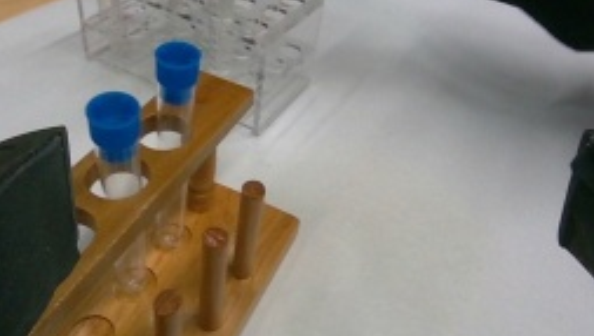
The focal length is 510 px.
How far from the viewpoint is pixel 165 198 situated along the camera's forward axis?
18.4 centimetres

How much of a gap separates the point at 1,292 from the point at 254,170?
24.6 centimetres

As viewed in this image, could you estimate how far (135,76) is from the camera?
0.364 m

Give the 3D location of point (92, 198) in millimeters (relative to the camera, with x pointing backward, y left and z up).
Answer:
(-170, 70, -10)

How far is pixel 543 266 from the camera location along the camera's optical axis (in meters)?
0.291

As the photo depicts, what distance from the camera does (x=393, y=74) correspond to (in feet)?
1.365

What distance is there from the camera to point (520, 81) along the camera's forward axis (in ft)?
1.420

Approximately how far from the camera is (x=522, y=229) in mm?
310

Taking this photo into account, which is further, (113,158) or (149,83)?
(149,83)

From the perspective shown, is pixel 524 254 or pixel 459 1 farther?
pixel 459 1

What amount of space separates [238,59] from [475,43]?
262 millimetres

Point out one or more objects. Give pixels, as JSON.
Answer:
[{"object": "clear rack", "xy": [266, 24]}]

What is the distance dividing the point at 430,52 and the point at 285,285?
0.911 ft

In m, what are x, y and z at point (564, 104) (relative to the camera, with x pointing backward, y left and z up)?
(-0.415, -0.214, 0.051)

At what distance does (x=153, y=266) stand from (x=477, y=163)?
0.223 m

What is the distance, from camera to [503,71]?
0.440m

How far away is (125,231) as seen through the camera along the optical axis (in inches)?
6.47
